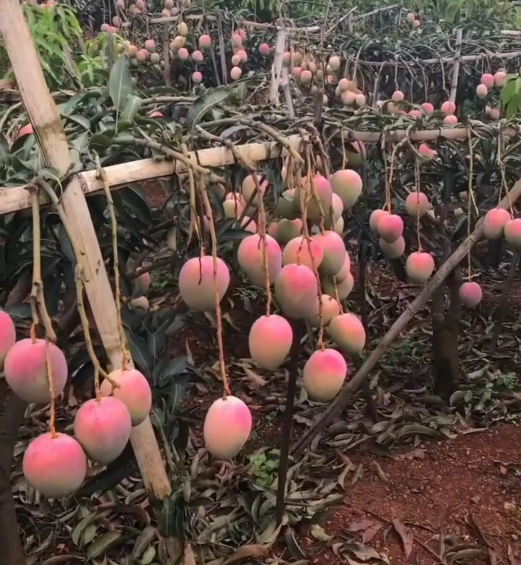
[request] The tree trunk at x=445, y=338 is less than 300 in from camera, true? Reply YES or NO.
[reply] YES
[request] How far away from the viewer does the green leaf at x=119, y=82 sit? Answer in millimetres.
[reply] About 2010 mm.
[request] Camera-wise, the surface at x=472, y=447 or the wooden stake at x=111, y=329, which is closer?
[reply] The wooden stake at x=111, y=329, I think.
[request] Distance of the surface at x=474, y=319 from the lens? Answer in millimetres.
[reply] About 3759 mm from the camera.
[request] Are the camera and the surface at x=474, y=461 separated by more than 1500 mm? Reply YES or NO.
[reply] YES
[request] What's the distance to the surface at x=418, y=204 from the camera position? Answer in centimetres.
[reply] It's about 264.1 cm away.
